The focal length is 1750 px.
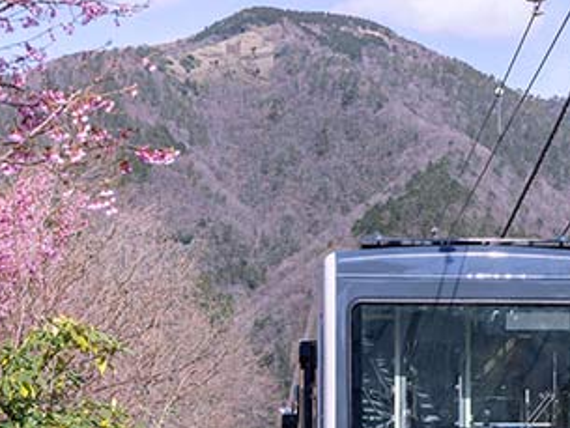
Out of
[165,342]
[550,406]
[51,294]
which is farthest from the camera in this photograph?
[165,342]

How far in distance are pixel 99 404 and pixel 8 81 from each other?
12.6ft

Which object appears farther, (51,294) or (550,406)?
(51,294)

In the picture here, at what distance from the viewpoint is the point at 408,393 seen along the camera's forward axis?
1271 centimetres

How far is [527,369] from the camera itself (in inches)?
504

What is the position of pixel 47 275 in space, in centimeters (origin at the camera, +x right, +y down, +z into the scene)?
(-308, 80, 2293)

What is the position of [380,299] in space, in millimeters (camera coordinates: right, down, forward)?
(699, 631, 12820)

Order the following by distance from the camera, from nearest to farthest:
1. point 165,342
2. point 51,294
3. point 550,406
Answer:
point 550,406
point 51,294
point 165,342

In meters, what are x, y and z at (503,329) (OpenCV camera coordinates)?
(1.61, 0.86, 12.85)

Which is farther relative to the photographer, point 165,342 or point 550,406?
point 165,342

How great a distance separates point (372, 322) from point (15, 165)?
5.01 m

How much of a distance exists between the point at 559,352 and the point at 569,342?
0.11m

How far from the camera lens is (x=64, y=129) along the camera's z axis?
9.05 meters

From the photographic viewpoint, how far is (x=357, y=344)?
12.8m

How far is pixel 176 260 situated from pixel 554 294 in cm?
2813

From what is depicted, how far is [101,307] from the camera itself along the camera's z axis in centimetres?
2805

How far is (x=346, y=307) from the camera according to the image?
12801 millimetres

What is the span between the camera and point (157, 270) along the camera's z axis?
35.4 m

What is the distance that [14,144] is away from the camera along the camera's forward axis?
823cm

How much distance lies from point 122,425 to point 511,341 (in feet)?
9.88

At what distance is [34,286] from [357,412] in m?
9.21

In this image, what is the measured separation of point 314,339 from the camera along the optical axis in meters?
13.5
